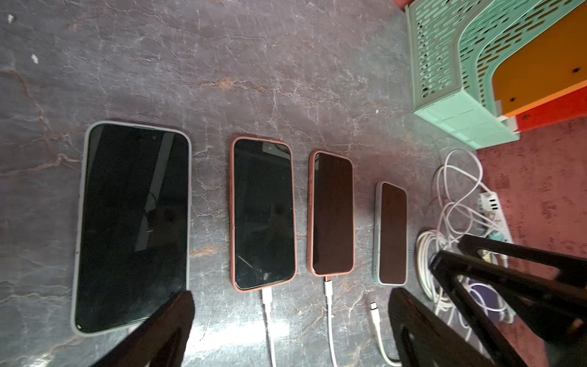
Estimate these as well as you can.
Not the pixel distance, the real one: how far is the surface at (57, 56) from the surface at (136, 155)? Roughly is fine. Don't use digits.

four inches

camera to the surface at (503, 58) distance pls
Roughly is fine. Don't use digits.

eighteen inches

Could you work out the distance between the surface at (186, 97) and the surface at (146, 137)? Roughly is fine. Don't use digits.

two inches

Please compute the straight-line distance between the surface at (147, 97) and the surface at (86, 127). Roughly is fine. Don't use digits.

two inches

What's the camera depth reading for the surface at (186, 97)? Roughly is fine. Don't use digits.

eight inches

